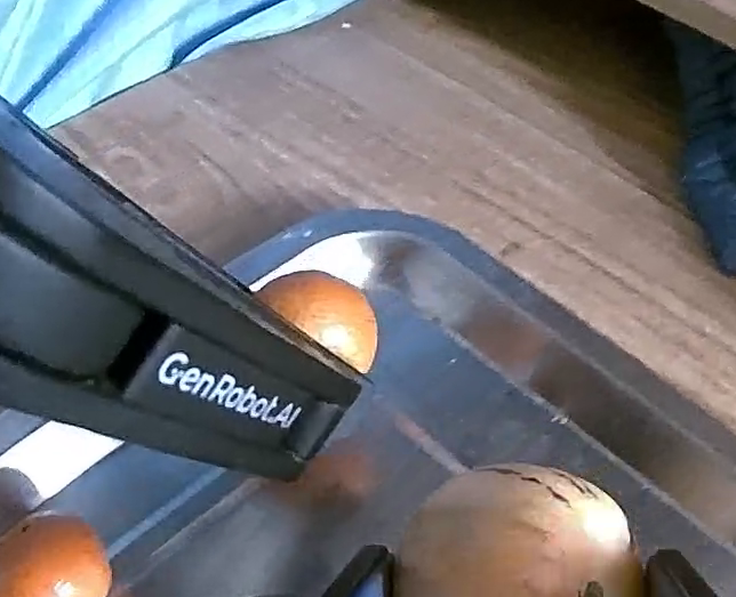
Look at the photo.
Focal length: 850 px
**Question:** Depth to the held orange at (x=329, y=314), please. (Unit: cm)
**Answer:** 19.2

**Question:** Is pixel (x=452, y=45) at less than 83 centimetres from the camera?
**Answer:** Yes

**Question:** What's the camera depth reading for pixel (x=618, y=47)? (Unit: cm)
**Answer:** 36.6

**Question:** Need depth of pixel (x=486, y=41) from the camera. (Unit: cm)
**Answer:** 36.8

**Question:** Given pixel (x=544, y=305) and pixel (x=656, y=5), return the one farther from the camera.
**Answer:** pixel (x=656, y=5)

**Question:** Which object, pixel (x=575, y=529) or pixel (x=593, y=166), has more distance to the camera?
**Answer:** pixel (x=593, y=166)

